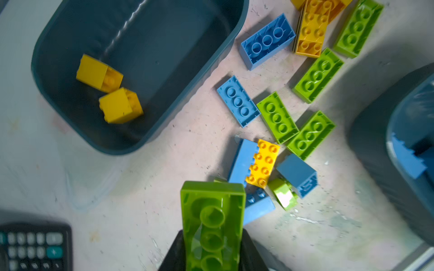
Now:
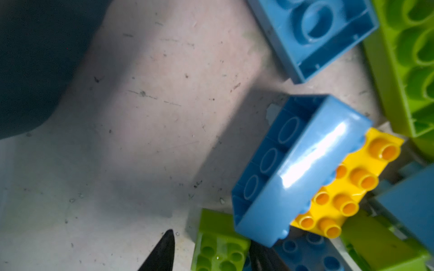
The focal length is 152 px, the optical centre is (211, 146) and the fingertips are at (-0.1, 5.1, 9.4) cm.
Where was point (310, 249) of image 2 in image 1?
[259, 198]
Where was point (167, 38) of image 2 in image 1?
[200, 113]
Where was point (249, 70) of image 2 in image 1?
[227, 123]
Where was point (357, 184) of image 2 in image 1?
[267, 162]
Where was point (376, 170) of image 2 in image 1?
[273, 156]
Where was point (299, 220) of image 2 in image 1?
[249, 178]
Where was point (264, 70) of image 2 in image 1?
[232, 123]
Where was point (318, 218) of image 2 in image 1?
[257, 178]
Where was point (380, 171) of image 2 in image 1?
[275, 157]
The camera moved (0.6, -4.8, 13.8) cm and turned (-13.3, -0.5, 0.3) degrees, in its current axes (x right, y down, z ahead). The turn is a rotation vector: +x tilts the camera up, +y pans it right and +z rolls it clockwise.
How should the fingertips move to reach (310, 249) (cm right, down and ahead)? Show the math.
In image 1: (259, 198)
Lens distortion: small
Without the rotation = (259, 198) rotated by (13.3, 0.5, -0.3) degrees = (258, 161)
Parallax in y = 161 − 249 = -88 px
Pixels from centre = 161 − 146 = 15 px
Depth = (focal length × move down − pixels from centre × move ahead) / parallax = (152 × (-4.8) − 15 × 13.8) / (-88) = (-729.6 − 207) / (-88) = -936.6 / (-88) = 10.6 cm
Right of the camera ≈ 6.9 cm
Down from the camera ≈ 6.7 cm
From the fingertips = (right, down, depth) − fingertips = (6.9, 6.7, 10.6) − (-0.1, 5.1, 9.4) = (7.0, 1.6, 1.2) cm
Would closing now pinch that exact spot? no
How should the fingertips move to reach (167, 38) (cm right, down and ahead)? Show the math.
In image 1: (200, 113)
Lens distortion: small
Without the rotation = (200, 113) rotated by (13.3, 0.5, -0.3) degrees = (200, 73)
Parallax in y = 73 − 38 = 35 px
Pixels from centre = 73 − 146 = -73 px
Depth = (focal length × move down − pixels from centre × move ahead) / parallax = (152 × (-4.8) − (-73) × 13.8) / 35 = (-729.6 − (-1007.4)) / 35 = 277.8 / 35 = 7.9 cm
Right of the camera ≈ -2.3 cm
Down from the camera ≈ -5.2 cm
From the fingertips = (right, down, depth) − fingertips = (-2.3, -5.2, 7.9) − (-0.1, 5.1, 9.4) = (-2.2, -10.3, -1.5) cm
Would closing now pinch that exact spot? no
